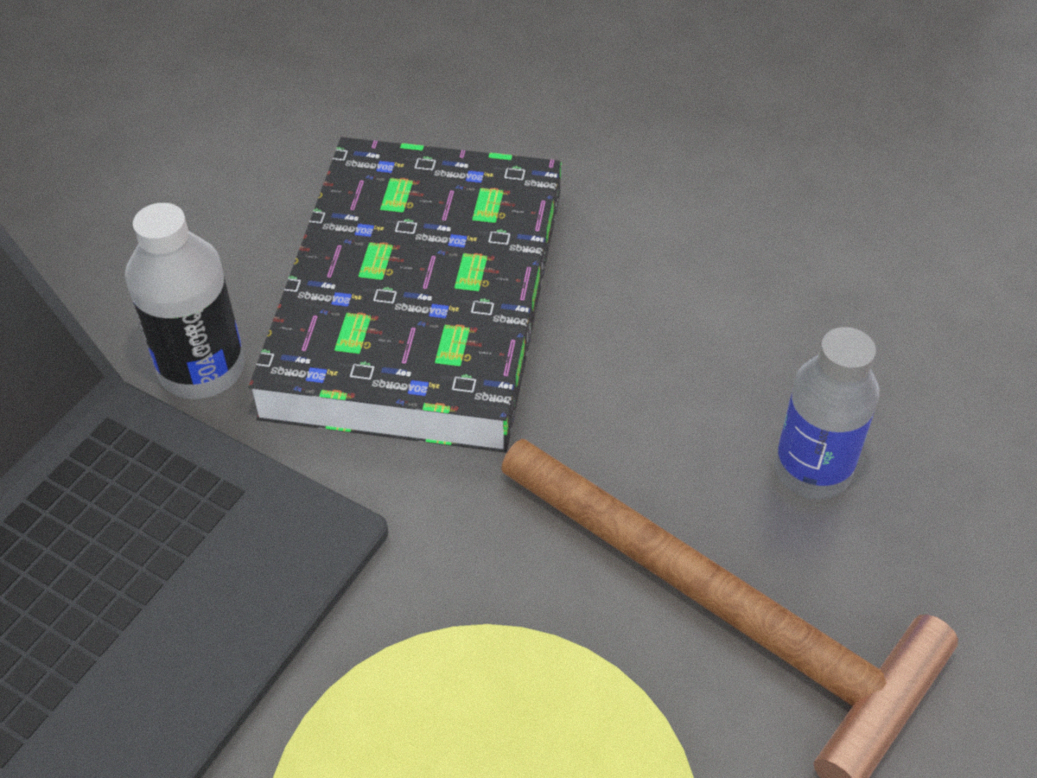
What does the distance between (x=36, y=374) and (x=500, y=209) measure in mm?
329

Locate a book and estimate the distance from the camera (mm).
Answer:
(412, 296), 890 mm

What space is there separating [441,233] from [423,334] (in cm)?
9.3

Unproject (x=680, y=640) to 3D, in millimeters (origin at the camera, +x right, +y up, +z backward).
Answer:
(93, -144, -768)

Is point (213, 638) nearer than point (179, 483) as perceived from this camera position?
Yes

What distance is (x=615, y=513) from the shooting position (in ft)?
2.599

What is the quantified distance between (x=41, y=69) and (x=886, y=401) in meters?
0.720

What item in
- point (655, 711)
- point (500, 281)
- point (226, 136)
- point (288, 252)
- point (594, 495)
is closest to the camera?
point (655, 711)

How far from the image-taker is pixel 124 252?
3.160 feet

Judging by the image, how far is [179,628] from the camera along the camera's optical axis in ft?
2.493

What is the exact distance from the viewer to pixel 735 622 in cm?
75.8

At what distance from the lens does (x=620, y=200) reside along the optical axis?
3.268ft

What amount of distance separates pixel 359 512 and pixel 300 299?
0.163m

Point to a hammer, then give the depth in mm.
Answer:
(759, 616), 750 mm

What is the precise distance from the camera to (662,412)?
871mm

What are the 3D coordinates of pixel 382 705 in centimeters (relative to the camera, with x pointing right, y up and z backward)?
(-7.4, -17.2, -72.9)

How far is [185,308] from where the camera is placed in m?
0.813

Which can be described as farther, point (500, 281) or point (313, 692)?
point (500, 281)

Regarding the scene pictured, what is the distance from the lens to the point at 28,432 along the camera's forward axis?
2.714 feet
